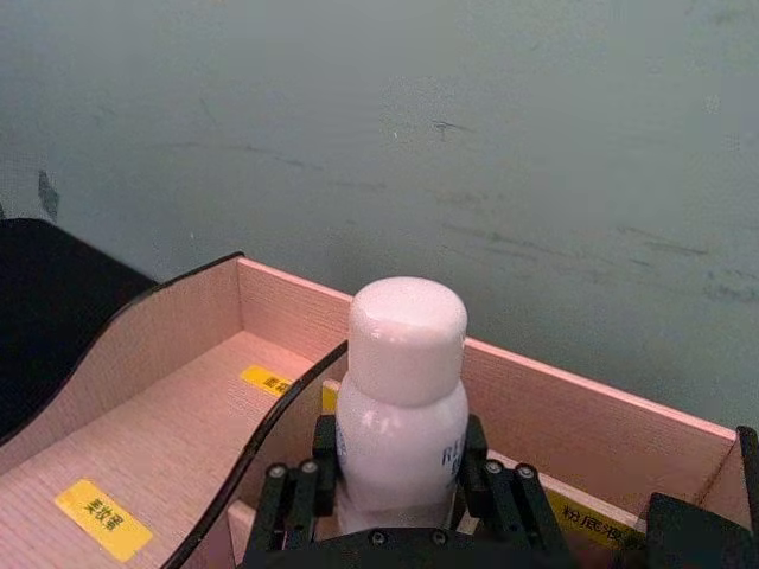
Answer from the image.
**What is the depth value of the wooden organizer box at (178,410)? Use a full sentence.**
The distance from the camera to the wooden organizer box at (178,410) is 0.251 m.

